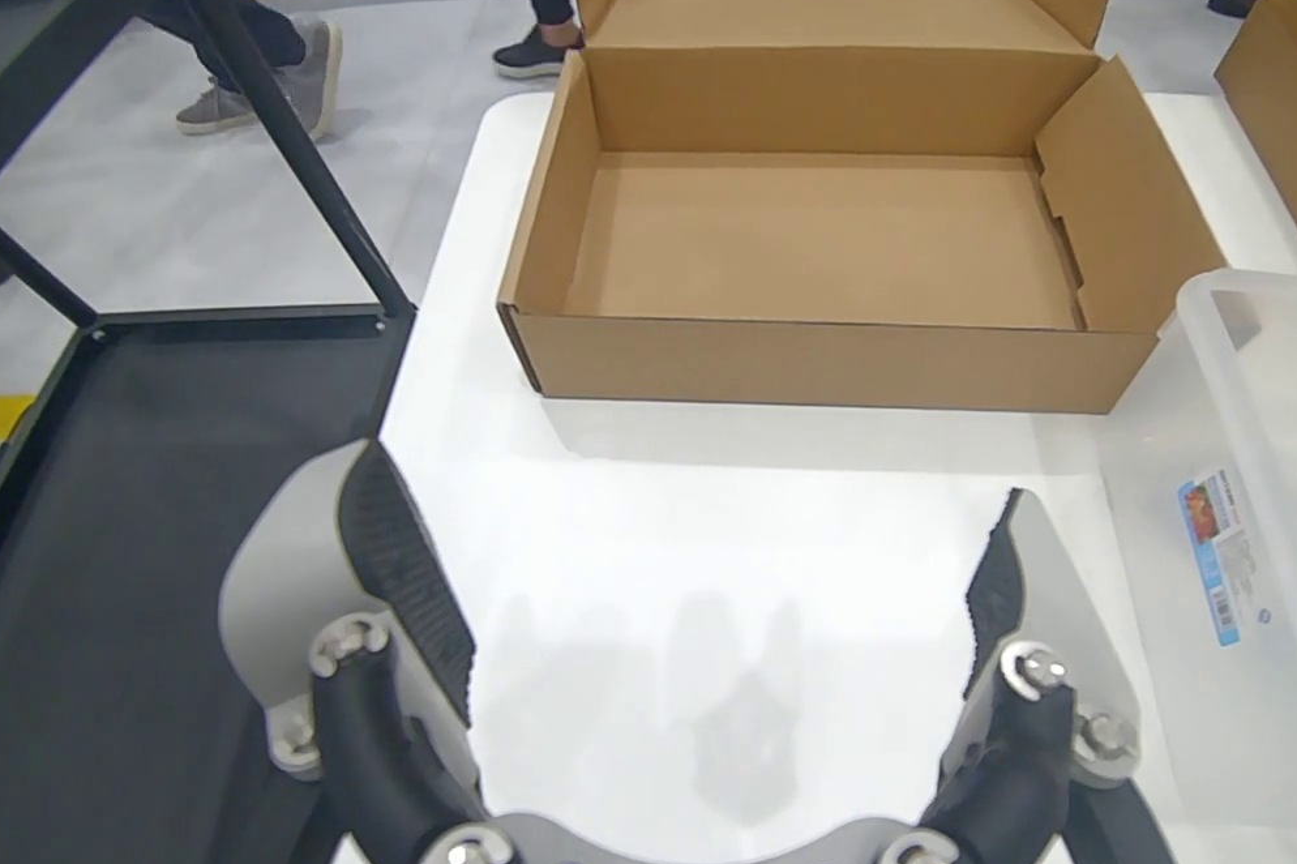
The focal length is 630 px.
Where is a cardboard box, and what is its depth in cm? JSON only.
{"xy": [877, 230], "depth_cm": 37.3}
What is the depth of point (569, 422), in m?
0.32
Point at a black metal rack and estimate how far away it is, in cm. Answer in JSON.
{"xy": [59, 779], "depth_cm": 41.9}
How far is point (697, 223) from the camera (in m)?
0.38
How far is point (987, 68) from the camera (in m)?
0.36
